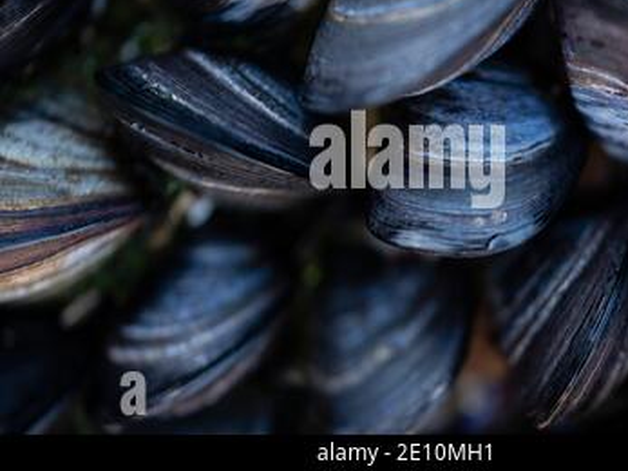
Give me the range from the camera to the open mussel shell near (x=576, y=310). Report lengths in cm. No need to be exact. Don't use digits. Twenty-nine centimetres.
